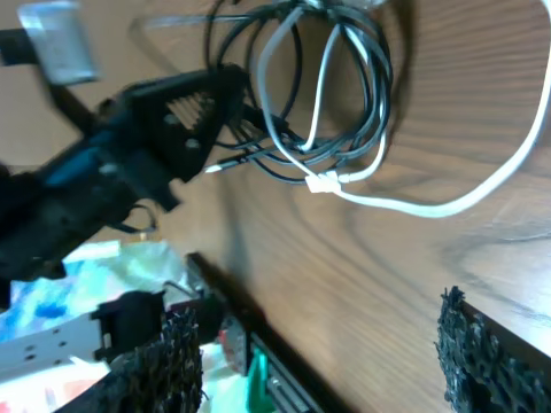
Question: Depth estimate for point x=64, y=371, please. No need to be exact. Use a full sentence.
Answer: From the lens, point x=64, y=371 is about 415 millimeters away.

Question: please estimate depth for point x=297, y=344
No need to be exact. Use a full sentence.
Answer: The z-distance from the camera to point x=297, y=344 is 376 millimeters.

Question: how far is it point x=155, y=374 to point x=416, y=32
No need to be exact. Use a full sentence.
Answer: The Euclidean distance from point x=155, y=374 to point x=416, y=32 measures 216 millimeters.

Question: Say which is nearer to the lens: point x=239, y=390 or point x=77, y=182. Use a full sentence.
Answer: Depth-wise, of point x=239, y=390 and point x=77, y=182, the nearer is point x=77, y=182.

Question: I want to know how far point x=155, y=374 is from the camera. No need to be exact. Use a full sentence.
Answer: Seen from the camera, point x=155, y=374 lies at a depth of 76 millimeters.

